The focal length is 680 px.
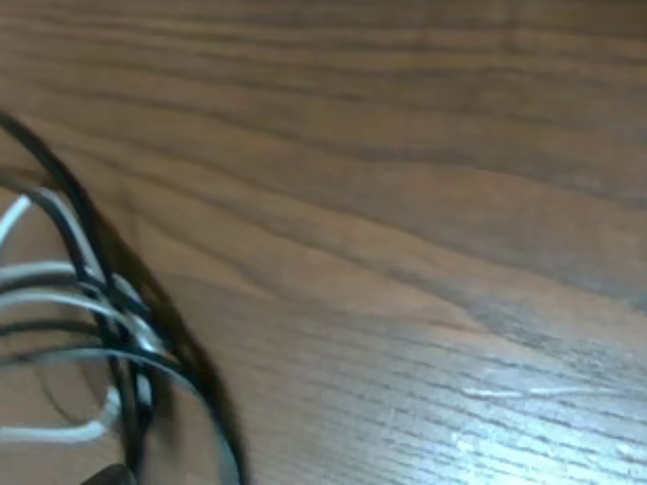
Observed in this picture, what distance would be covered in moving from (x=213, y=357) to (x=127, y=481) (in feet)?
0.534

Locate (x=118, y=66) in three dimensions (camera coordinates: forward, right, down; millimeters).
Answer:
(270, -77, -67)

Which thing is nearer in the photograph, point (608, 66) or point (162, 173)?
point (608, 66)

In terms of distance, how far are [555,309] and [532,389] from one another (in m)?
0.024

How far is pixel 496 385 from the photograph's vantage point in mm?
192

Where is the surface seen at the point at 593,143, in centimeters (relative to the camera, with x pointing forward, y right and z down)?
(17.2, 7.0, -2.6)

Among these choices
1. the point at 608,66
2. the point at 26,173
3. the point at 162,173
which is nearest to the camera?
the point at 608,66

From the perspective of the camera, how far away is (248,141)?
0.236 metres

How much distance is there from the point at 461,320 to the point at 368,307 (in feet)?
0.103

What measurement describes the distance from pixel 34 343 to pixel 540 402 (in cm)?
23.2

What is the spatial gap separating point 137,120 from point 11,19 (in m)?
0.087

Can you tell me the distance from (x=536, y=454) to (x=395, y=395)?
47 millimetres

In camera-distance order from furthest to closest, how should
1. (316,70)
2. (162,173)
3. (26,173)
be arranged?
(26,173) > (162,173) > (316,70)

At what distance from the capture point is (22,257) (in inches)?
12.45

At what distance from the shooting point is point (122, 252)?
27.8 centimetres

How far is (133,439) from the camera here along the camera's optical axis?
0.281m

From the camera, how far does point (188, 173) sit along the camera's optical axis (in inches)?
9.99

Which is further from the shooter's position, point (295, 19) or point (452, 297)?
point (295, 19)

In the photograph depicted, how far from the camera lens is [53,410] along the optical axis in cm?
31.4

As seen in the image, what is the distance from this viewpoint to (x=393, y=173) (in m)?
0.206

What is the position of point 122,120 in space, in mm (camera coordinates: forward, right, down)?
(271, -76, -46)

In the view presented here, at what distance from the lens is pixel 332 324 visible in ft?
0.733
